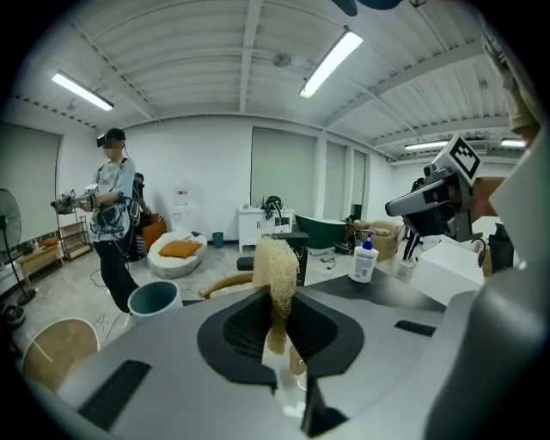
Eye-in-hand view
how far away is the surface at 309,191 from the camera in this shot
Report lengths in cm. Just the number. 307.8
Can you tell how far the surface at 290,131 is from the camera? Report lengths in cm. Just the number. 258.5
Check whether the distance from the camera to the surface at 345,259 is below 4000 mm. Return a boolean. True
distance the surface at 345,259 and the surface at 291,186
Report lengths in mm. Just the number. 1941
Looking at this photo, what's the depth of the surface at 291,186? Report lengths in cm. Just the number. 293.5
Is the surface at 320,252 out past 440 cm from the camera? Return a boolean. False
